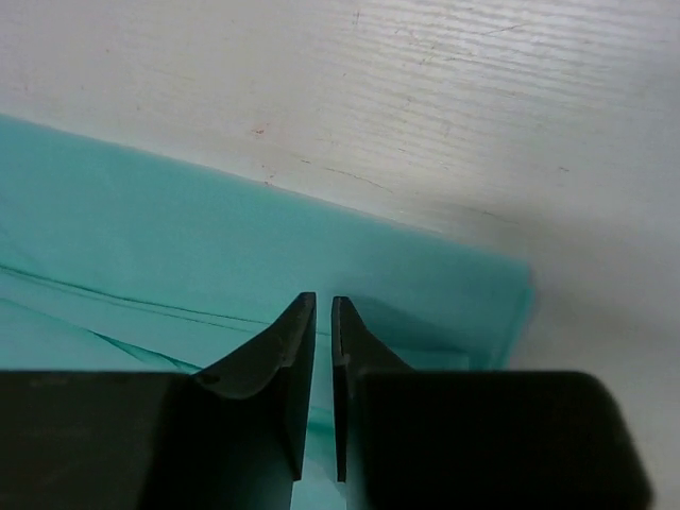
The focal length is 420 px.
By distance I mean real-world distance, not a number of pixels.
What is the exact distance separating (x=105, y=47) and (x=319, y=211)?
0.131 meters

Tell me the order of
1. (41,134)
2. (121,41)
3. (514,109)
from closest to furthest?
(514,109) → (121,41) → (41,134)

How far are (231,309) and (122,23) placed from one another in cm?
14.0

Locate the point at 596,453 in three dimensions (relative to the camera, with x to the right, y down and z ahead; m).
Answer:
(0.020, 0.015, 0.032)

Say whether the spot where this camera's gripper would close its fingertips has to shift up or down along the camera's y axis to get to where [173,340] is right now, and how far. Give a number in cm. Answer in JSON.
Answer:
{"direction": "down", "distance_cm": 2.5}

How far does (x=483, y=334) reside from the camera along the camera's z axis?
0.160 metres

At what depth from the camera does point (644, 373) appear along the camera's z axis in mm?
144

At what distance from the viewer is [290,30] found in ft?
0.526

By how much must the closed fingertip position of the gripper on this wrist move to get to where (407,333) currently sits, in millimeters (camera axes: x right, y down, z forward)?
(34, 13, 22)

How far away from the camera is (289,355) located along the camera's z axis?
9.4cm

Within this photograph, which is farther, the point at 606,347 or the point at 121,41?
the point at 121,41

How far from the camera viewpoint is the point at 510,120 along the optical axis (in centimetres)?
14.1

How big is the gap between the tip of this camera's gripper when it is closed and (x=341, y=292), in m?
0.029

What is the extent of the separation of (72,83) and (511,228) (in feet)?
0.712

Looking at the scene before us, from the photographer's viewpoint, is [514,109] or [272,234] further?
[272,234]

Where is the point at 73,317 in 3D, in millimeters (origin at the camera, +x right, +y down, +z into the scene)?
(-158, 33, 244)

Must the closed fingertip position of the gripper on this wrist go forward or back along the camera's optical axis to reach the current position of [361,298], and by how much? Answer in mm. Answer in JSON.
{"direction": "forward", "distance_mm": 25}

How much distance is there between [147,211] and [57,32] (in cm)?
9.7

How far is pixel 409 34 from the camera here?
5.74 inches

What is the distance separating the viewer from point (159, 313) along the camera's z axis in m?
0.219

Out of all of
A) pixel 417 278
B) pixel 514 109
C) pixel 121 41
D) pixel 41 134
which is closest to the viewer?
pixel 514 109

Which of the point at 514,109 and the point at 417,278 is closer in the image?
the point at 514,109

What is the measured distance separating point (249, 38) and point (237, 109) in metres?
0.028

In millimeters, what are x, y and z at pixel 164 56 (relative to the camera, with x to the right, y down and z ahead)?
(-78, -91, 183)

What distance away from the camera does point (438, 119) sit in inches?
5.86

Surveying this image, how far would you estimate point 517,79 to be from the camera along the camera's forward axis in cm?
13.7

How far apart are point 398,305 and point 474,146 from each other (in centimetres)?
6.7
